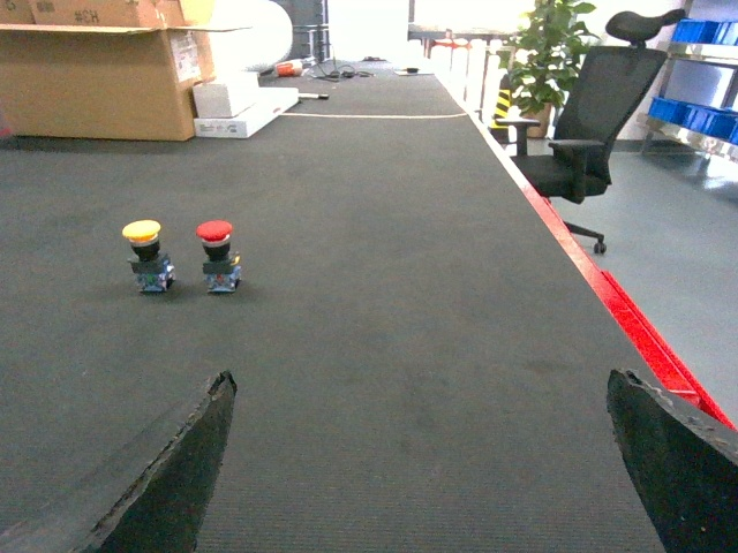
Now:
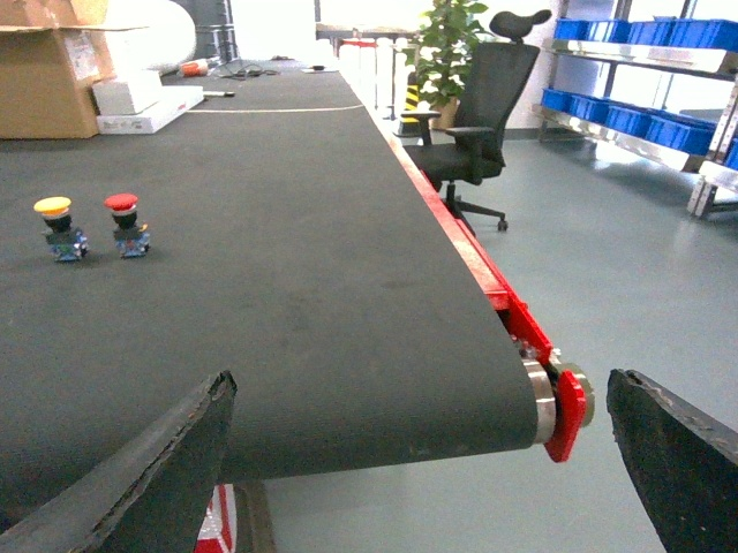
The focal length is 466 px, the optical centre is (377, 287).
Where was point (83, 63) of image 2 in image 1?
[186, 65]
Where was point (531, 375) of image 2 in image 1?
out of view
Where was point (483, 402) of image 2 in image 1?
out of view
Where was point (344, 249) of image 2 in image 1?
[466, 303]
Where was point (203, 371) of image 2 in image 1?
[302, 482]
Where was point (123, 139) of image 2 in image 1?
[218, 144]
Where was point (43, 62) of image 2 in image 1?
[149, 63]
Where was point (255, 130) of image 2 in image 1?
[352, 139]
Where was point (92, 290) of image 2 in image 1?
[176, 337]
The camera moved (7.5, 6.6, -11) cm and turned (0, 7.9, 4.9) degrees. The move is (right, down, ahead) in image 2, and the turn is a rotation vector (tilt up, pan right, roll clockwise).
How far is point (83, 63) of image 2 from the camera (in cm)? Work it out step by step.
Same point in image 1: (186, 65)
Lens distortion: small
With the camera's turn undone = (186, 65) rotated by (0, -7.9, -4.9) degrees = (86, 70)
Shift in y = 70 − 63 = 7 px, too small to triangulate
Depth ≈ 114.5 cm
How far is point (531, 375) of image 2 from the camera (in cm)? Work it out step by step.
Same point in image 1: out of view, so can't triangulate
Depth ≈ 44.2 cm
